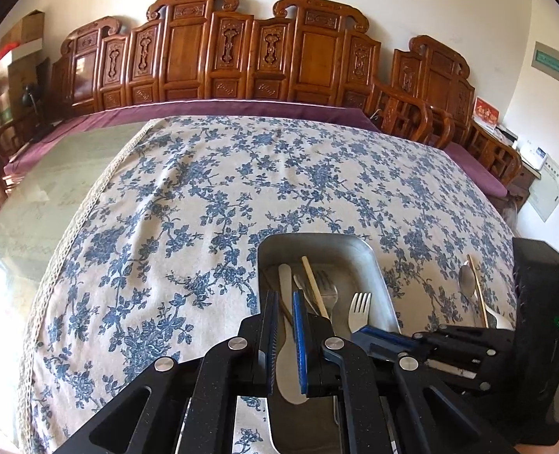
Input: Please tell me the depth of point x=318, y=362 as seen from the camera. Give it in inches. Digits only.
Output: 2.8
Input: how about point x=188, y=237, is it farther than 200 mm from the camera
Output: Yes
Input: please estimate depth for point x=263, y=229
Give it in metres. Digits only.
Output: 0.318
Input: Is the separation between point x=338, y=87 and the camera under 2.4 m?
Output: Yes
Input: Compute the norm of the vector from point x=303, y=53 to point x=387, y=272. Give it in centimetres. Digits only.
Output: 121.0
